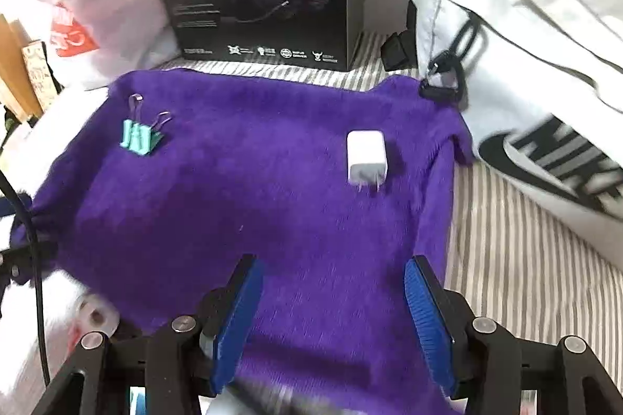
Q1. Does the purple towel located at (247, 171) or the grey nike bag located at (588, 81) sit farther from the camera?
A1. the purple towel

